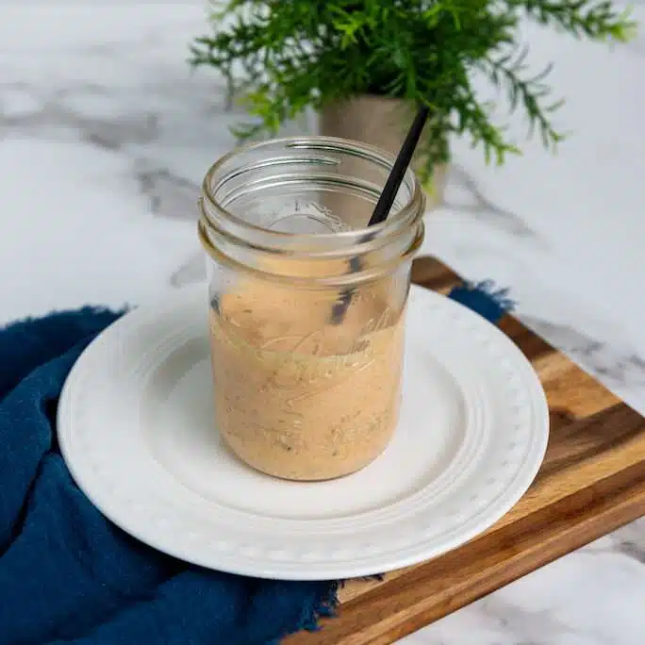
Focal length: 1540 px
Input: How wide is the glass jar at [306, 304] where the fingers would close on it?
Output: A grasp on the glass jar at [306, 304] requires a jaw opening of about 0.076m.
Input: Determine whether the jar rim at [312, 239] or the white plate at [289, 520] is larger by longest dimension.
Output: Of the jar rim at [312, 239] and the white plate at [289, 520], the one you would call bigger is the white plate.
